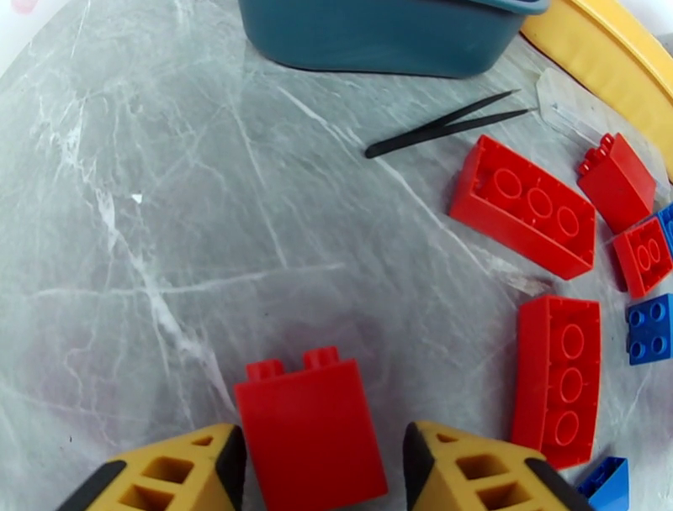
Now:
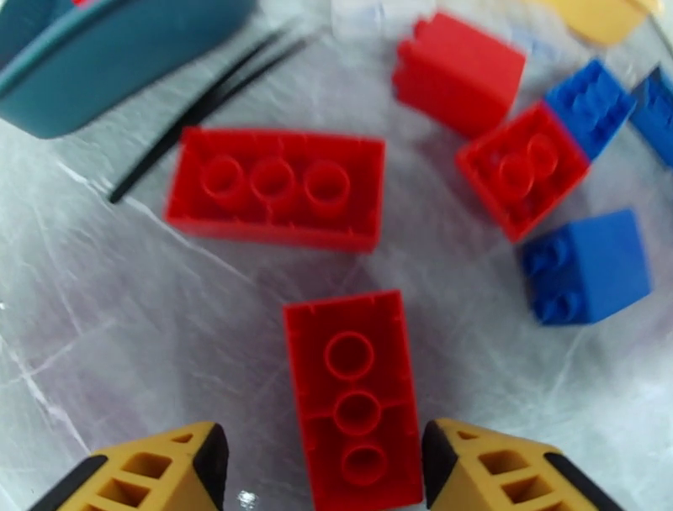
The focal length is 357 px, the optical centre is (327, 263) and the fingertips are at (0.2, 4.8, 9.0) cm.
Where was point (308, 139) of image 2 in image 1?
[559, 185]
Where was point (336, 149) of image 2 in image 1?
[571, 200]
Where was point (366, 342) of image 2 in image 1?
[581, 334]
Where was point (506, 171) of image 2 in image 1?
[639, 253]
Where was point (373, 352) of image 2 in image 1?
[583, 342]
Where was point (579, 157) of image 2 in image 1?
[669, 259]
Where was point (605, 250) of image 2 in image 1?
out of view
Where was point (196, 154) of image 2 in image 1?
[487, 157]
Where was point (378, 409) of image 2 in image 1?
[580, 385]
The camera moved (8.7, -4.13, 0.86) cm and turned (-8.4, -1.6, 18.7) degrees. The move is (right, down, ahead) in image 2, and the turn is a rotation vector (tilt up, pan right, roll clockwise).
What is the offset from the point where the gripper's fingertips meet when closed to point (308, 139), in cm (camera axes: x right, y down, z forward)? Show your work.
In image 1: (559, 185)
Lens distortion: too large to triangulate
Depth by eye ≈ 10.1 cm
Right of the camera ≈ -0.6 cm
Down from the camera ≈ -3.7 cm
Offset = (right, down, depth) - fingertips = (-0.6, -3.7, 10.1) - (0.2, 4.8, 9.0) = (-0.8, -8.5, 1.1) cm
If I closed now, would that point be between the fingertips? no
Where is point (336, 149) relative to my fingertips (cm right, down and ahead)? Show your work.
In image 1: (571, 200)
Lens distortion: too large to triangulate
Depth by eye ≈ 10.2 cm
Right of the camera = (x - centre x) * depth / focal length = (336 - 327) * 10.2 / 357 = 0.3 cm
Down from the camera = (y - centre y) * depth / focal length = (149 - 263) * 10.2 / 357 = -3.3 cm
Offset = (right, down, depth) - fingertips = (0.3, -3.3, 10.2) - (0.2, 4.8, 9.0) = (0.1, -8.1, 1.2) cm
If I closed now, would that point be between the fingertips? no
